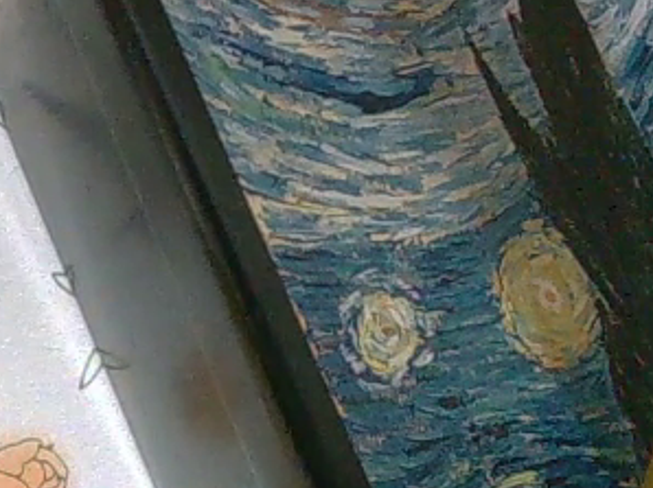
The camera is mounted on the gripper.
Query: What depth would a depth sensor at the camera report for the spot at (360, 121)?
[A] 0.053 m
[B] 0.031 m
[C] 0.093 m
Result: [C] 0.093 m
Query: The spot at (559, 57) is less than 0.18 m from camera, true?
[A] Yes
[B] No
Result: [A] Yes
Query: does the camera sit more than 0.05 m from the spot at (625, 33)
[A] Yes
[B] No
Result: [A] Yes
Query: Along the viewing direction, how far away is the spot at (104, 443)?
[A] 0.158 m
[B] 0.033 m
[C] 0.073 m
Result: [A] 0.158 m
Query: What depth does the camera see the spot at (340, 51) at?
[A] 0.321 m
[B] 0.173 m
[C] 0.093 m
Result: [C] 0.093 m
